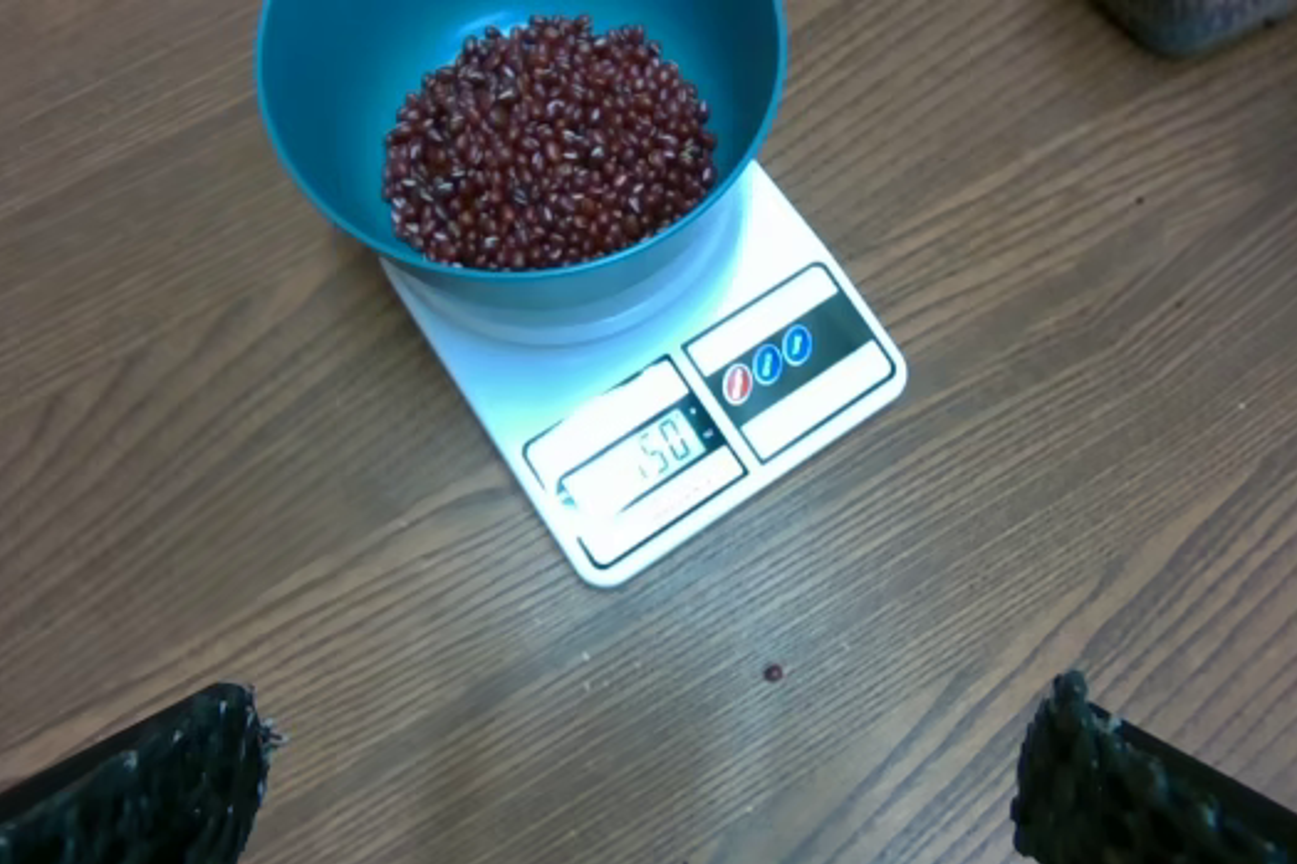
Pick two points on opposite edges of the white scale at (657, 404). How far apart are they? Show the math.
True span: about 15.1 cm
Edges: (491, 433), (809, 228)
Apparent span = sqrt((809 - 491)^2 + (433 - 228)^2) = 378 px
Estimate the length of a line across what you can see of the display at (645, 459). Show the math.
True span: about 5.2 cm
Edges: (577, 504), (693, 428)
Apparent span = sqrt((693 - 577)^2 + (504 - 428)^2) = 139 px
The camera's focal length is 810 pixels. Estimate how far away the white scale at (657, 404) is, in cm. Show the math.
Depth = focal length * true span / apparent span = 810 * 15.1 / 378 = 32.4 cm
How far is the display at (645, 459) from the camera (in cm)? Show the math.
Depth = focal length * true span / apparent span = 810 * 5.2 / 139 = 30.3 cm
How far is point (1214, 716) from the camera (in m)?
0.298
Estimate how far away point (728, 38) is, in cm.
28.9
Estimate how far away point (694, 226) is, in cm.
25.5
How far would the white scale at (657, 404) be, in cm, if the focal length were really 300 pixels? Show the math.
Depth = focal length * true span / apparent span = 300 * 15.1 / 378 = 12.0 cm
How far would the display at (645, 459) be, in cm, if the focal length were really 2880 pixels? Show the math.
Depth = focal length * true span / apparent span = 2880 * 5.2 / 139 = 107.7 cm
